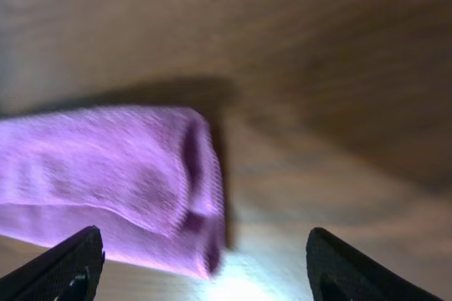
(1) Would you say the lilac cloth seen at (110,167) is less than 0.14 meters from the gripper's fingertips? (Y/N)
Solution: Y
